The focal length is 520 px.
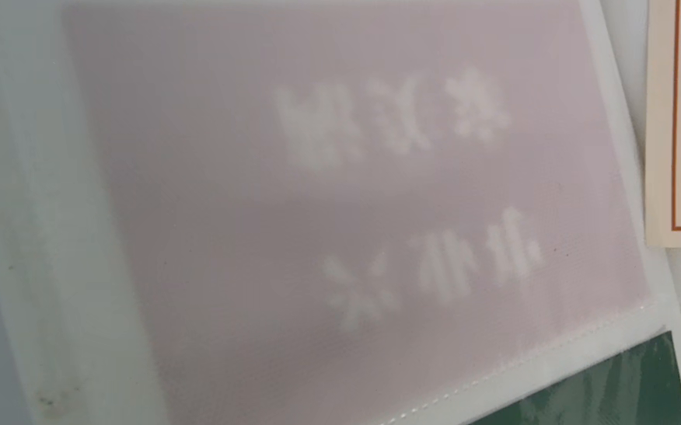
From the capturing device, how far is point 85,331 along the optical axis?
0.127 metres

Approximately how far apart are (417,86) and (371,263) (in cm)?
5.1

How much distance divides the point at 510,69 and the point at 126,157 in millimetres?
109

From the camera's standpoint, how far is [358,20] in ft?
0.505

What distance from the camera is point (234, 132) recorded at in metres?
0.140

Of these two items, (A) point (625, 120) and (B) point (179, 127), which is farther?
(A) point (625, 120)

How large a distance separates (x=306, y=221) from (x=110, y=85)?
0.050 metres

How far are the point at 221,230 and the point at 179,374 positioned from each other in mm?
32

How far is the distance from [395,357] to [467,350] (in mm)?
21

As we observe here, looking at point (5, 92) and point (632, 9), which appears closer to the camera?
point (5, 92)

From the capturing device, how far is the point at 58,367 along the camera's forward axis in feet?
0.410

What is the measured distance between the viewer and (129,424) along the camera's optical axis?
4.92 inches

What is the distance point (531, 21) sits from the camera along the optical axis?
170mm

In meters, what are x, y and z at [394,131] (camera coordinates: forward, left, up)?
(0.151, -0.016, 0.021)

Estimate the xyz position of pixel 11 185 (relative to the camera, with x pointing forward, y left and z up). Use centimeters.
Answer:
(12.9, 6.4, 0.4)

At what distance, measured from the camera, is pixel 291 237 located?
13.9 cm

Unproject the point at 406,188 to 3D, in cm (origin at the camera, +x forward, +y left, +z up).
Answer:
(14.8, -2.0, 0.6)

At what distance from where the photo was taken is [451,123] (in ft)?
0.509

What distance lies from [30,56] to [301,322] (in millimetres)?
77

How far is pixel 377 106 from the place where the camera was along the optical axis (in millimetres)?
151
